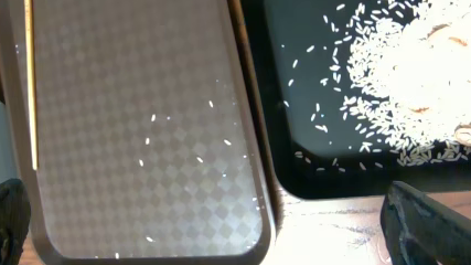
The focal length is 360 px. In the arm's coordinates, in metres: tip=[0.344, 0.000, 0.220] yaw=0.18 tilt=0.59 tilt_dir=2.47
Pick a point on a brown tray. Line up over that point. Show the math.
Brown tray: pixel (136, 55)
Where the gripper would land: (311, 124)
Gap right in the image ≈ -0.177 m
Gap up in the image ≈ 0.063 m
Image right, in the arm's axes = (cos(yaw), sin(yaw)) = (cos(0.18), sin(0.18)) = (0.984, 0.179)
Image up, in the arm's axes = (-sin(yaw), cos(yaw)) = (-0.179, 0.984)
Move = gap right * image right + gap up * image up = -0.177 * (0.984, 0.179) + 0.063 * (-0.179, 0.984) = (-0.185, 0.030) m
Goal = tip + move = (0.344, 0.000) + (-0.185, 0.030) = (0.159, 0.030) m
Distance to move = sqrt((-0.185)^2 + 0.030^2) = 0.187 m
Lined up to begin with (within 0.02 m)? 0.187 >= 0.02, so no
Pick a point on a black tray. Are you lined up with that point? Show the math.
Black tray: pixel (286, 9)
Where the gripper would land: (311, 124)
Gap right in the image ≈ -0.021 m
Gap up in the image ≈ 0.100 m
Image right, in the arm's axes = (cos(yaw), sin(yaw)) = (cos(0.18), sin(0.18)) = (0.984, 0.179)
Image up, in the arm's axes = (-sin(yaw), cos(yaw)) = (-0.179, 0.984)
Move = gap right * image right + gap up * image up = -0.021 * (0.984, 0.179) + 0.100 * (-0.179, 0.984) = (-0.039, 0.095) m
Goal = tip + move = (0.344, 0.000) + (-0.039, 0.095) = (0.305, 0.095) m
Distance to move = sqrt((-0.039)^2 + 0.095^2) = 0.103 m
Lined up (within 0.02 m)? 0.103 >= 0.02, so no
